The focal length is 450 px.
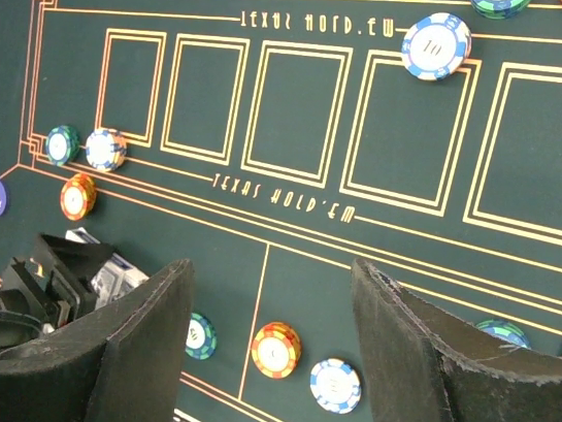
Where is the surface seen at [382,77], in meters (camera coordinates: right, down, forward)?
(0.074, -0.097, 0.329)

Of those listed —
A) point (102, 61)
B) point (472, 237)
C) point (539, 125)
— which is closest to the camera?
point (539, 125)

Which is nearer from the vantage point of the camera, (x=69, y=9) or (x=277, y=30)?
(x=277, y=30)

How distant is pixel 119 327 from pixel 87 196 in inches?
15.73

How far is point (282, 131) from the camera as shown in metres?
0.368

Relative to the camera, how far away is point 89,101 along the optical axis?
0.464 m

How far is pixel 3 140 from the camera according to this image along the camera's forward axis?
0.535 metres

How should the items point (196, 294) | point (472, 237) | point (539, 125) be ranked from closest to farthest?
point (539, 125)
point (472, 237)
point (196, 294)

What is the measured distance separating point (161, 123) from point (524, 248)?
321mm

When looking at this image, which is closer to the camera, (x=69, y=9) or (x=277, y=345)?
(x=277, y=345)

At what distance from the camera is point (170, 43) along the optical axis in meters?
0.413

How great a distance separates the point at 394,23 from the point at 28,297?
1.142ft

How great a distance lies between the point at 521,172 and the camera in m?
0.293

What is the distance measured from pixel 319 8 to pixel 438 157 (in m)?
0.148

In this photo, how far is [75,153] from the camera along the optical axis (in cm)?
47.3

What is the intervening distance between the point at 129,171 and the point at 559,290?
0.377 metres

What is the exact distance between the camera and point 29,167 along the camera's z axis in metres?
0.515

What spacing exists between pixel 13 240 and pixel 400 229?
46.4 centimetres

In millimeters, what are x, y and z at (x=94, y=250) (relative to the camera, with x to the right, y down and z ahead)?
(-184, 39, 435)

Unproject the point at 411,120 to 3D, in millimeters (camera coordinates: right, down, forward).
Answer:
(93, -65, 322)

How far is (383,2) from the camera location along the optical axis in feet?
1.068

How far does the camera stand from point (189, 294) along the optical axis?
5.60 inches

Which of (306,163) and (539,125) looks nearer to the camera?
(539,125)
